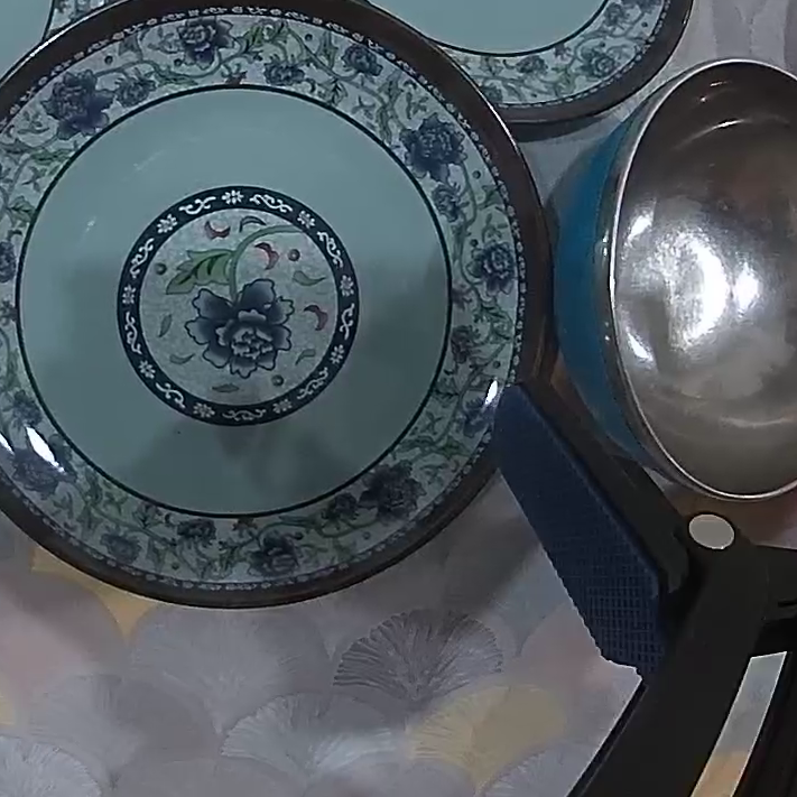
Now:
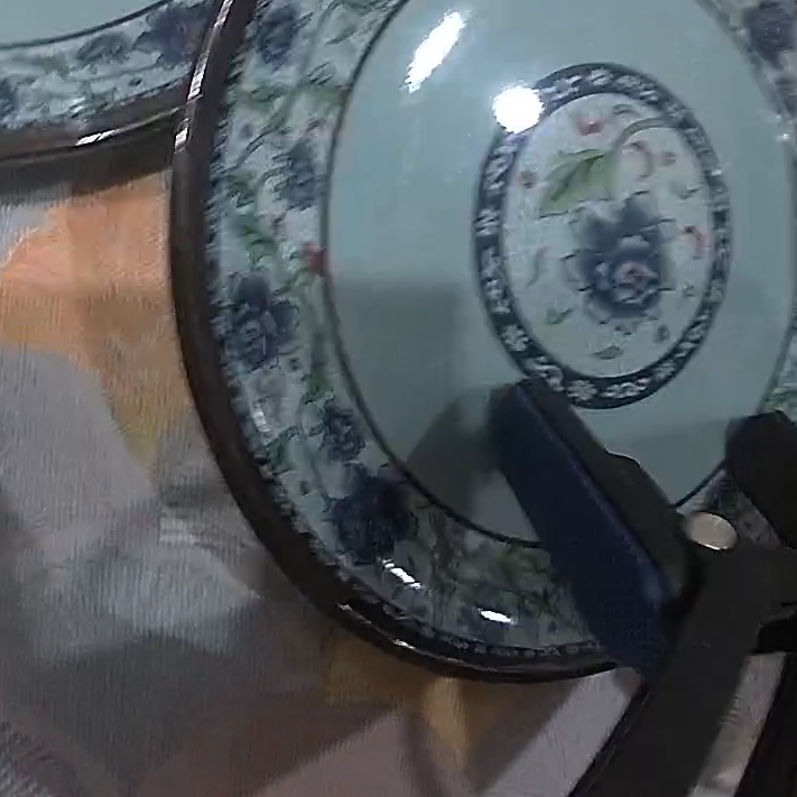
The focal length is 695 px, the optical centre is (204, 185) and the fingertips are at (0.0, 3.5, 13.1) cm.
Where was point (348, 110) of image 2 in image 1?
[35, 224]
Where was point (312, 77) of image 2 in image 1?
[11, 206]
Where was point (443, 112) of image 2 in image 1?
[103, 223]
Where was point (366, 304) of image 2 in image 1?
[42, 339]
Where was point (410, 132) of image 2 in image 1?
[79, 237]
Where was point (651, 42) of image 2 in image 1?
[293, 166]
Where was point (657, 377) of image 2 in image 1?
[274, 410]
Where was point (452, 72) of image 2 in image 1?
[112, 197]
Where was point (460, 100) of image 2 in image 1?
[116, 215]
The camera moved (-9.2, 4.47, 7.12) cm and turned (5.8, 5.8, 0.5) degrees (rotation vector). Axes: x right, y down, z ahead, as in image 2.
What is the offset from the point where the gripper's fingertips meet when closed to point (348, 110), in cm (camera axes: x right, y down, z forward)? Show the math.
Same point in image 1: (35, 224)
Lens distortion: small
With the camera's turn undone = (35, 224) rotated by (-5.8, -5.8, -0.5) degrees = (-43, 299)
Parallax in x = -43 - 348 = -391 px
Pixels from centre = -43 - 204 = -247 px
Depth = (focal length * move right - pixels from centre * move ahead) / parallax = (695 * (-9.2) - (-247) * 7.12) / (-391) = (-6394 - (-1758.64)) / (-391) = -4635.36 / (-391) = 11.9 cm
Right of the camera = (x - centre x) * depth / focal length = (348 - 204) * 11.9 / 695 = 2.5 cm
Down from the camera = (y - centre y) * depth / focal length = (110 - 185) * 11.9 / 695 = -1.3 cm
From the fingertips = (right, down, depth) - fingertips = (2.5, -1.3, 11.9) - (0.0, 3.5, 13.1) = (2.5, -4.8, -1.2) cm
Would the fingertips close on that exact spot? no
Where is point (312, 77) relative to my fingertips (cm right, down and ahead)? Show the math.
Same point in image 1: (11, 206)
Lens distortion: small
With the camera's turn undone = (11, 206) rotated by (-5.8, -5.8, -0.5) degrees = (-69, 281)
Parallax in x = -69 - 312 = -381 px
Pixels from centre = -69 - 204 = -273 px
Depth = (focal length * move right - pixels from centre * move ahead) / parallax = (695 * (-9.2) - (-273) * 7.12) / (-381) = (-6394 - (-1943.76)) / (-381) = -4450.24 / (-381) = 11.7 cm
Right of the camera = (x - centre x) * depth / focal length = (312 - 204) * 11.7 / 695 = 1.8 cm
Down from the camera = (y - centre y) * depth / focal length = (77 - 185) * 11.7 / 695 = -1.8 cm
From the fingertips = (right, down, depth) - fingertips = (1.8, -1.8, 11.7) - (0.0, 3.5, 13.1) = (1.8, -5.3, -1.4) cm
Would the fingertips close on that exact spot? no
